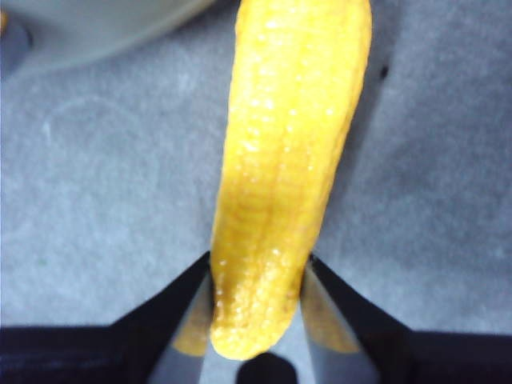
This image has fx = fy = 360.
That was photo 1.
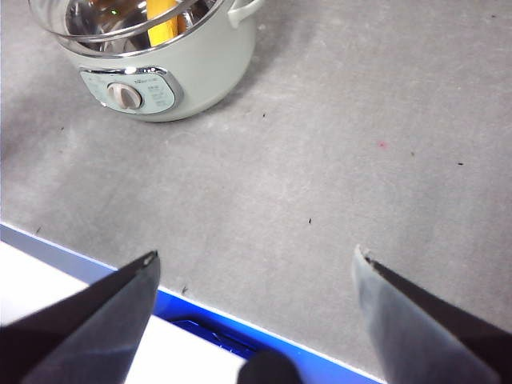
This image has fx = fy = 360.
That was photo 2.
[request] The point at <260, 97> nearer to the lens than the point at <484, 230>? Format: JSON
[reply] {"value": false}
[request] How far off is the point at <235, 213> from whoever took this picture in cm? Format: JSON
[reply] {"value_cm": 43.3}
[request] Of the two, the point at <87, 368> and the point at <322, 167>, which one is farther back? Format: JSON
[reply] {"value": "point at <322, 167>"}
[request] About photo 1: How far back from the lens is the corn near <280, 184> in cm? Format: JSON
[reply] {"value_cm": 10.3}
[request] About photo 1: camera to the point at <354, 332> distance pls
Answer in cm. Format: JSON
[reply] {"value_cm": 7.6}
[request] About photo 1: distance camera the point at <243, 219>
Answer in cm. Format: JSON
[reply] {"value_cm": 10.5}
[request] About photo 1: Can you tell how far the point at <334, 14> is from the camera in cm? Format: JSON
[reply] {"value_cm": 9.5}
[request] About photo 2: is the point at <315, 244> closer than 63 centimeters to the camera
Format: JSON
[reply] {"value": true}
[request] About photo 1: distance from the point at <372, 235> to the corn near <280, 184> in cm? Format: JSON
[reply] {"value_cm": 5.6}
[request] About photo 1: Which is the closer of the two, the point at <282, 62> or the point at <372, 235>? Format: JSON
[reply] {"value": "point at <282, 62>"}
